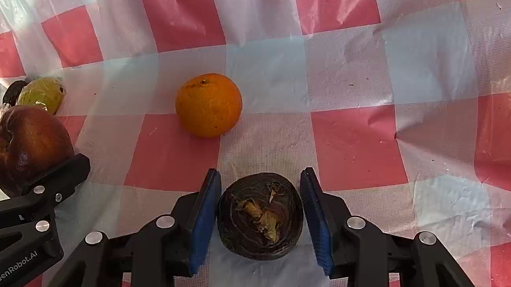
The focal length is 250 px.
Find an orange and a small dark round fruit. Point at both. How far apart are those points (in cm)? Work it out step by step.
Orange: pixel (209, 105), depth ≈ 12.8 cm
Small dark round fruit: pixel (261, 218), depth ≈ 9.3 cm
Difference across the image ≈ 5.5 cm
Depth difference = 12.8 - 9.3 = 3.5 cm
Distance = sqrt(difference across the image^2 + depth difference^2) = sqrt(5.5^2 + 3.5^2) = 6.5 cm
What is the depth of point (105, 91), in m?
0.175
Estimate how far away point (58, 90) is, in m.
0.167
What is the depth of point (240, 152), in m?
0.140
